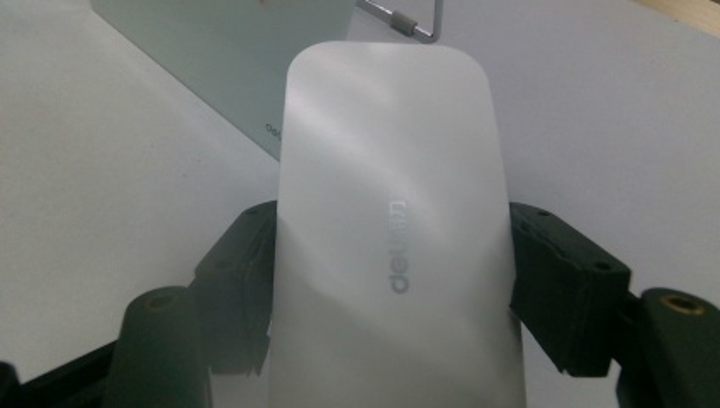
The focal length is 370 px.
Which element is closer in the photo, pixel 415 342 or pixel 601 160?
pixel 415 342

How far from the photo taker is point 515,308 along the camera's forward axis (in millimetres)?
86

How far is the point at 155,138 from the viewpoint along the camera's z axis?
0.199m

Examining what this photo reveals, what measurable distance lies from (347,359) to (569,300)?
0.046 metres

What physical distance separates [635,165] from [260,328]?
0.228 m

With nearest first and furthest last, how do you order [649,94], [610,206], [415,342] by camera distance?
[415,342]
[610,206]
[649,94]

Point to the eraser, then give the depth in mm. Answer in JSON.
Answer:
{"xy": [391, 196], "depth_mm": 88}

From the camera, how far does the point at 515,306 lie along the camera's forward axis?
86mm

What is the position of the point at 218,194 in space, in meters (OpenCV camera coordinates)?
(-0.070, -0.004, 0.183)

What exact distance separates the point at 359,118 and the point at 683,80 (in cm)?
28.0

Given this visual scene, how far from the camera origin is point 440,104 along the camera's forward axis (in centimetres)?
9.3

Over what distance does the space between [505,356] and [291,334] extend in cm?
4.7

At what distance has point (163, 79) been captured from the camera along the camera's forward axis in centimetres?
22.4

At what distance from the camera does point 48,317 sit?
148 mm

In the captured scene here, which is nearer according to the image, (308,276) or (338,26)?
(308,276)

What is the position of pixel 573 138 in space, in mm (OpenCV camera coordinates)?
(127, -39, 218)

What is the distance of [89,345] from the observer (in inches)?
5.63

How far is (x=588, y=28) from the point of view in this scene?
0.909 ft
